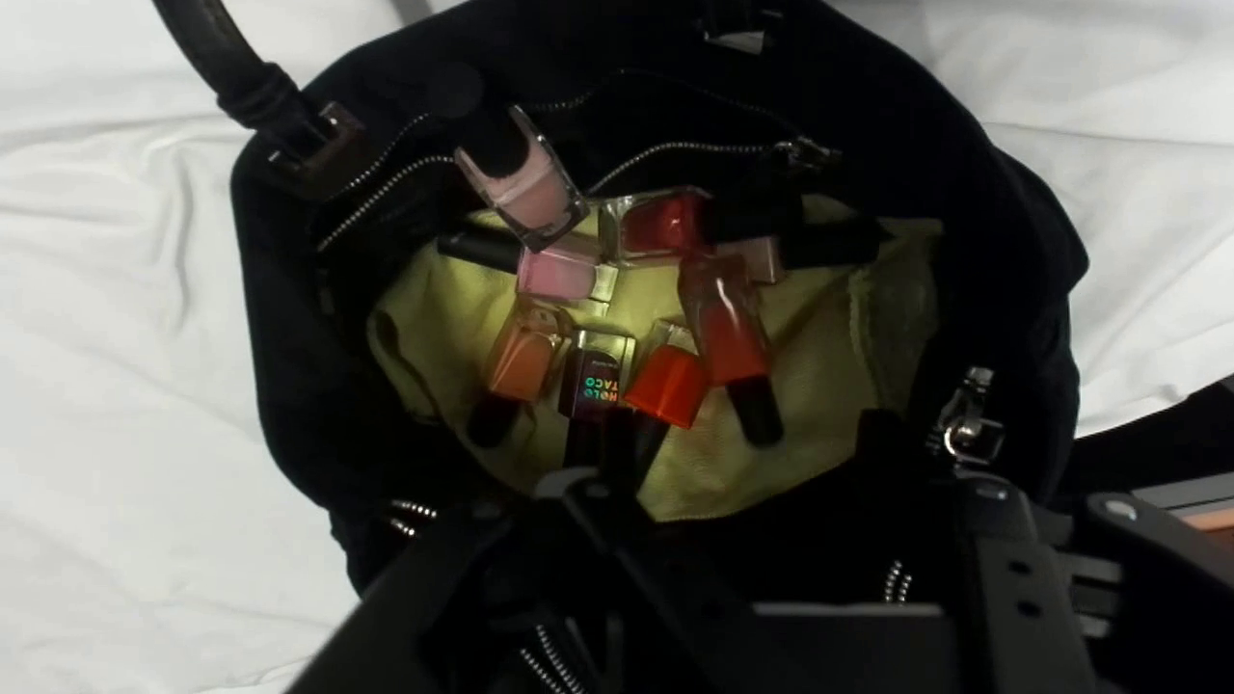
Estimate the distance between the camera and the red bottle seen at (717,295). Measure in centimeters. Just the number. 28.9
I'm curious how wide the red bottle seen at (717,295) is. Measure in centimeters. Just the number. 2.8
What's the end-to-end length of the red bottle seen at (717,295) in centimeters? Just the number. 8.3
